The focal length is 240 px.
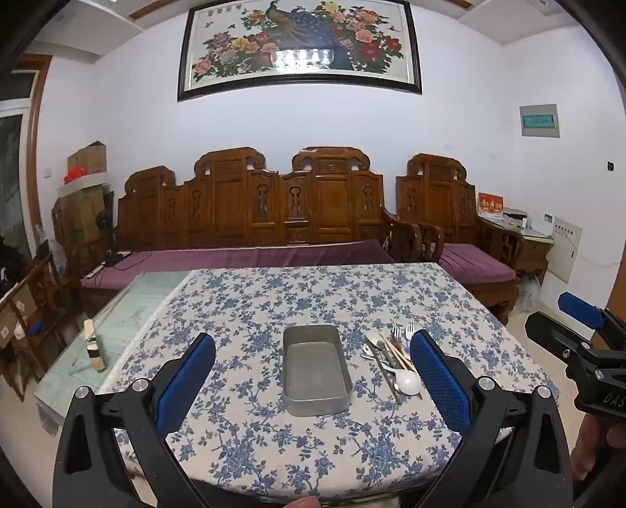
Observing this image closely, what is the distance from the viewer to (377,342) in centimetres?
54.4

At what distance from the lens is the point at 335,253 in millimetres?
1410

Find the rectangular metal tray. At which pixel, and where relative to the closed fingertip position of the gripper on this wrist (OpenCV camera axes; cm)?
(316, 403), offset (0.6, 19.3, 22.3)

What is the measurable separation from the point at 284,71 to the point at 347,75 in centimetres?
43.7

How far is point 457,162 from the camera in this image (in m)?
1.475

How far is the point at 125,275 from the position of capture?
113.8cm

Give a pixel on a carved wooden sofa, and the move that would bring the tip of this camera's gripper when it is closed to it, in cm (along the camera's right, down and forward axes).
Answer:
(254, 203), offset (-38.5, -45.0, 141.0)

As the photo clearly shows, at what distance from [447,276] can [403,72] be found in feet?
4.949

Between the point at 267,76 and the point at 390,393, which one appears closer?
the point at 390,393

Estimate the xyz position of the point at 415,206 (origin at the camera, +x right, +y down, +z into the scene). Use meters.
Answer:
(0.732, -0.420, 1.565)

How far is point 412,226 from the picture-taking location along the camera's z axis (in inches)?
41.30

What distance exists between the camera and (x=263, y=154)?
1493 mm

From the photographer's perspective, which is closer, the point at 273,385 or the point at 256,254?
the point at 273,385

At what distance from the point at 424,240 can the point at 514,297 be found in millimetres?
773

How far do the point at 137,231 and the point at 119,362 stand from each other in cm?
151.3

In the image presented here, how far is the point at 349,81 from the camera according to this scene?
1.288 meters

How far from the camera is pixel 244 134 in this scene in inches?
56.39

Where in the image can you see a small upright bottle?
(95, 348)

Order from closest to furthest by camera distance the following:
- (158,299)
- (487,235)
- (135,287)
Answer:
(158,299) < (135,287) < (487,235)

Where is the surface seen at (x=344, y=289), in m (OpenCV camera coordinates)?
(0.106, 0.078, 0.796)
